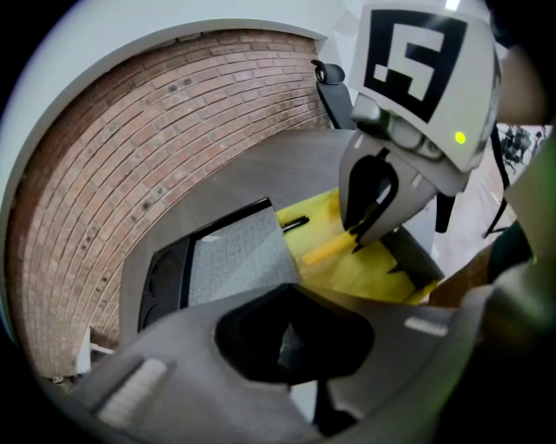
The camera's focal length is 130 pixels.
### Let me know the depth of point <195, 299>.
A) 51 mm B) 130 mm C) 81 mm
B) 130 mm

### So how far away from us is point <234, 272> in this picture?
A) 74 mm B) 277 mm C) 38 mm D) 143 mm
D) 143 mm

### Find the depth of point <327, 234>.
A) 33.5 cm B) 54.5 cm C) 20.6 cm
C) 20.6 cm

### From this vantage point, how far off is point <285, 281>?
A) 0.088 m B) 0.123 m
B) 0.123 m

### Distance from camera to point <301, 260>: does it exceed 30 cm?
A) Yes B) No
B) No

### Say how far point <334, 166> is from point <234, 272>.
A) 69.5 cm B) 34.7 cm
B) 34.7 cm

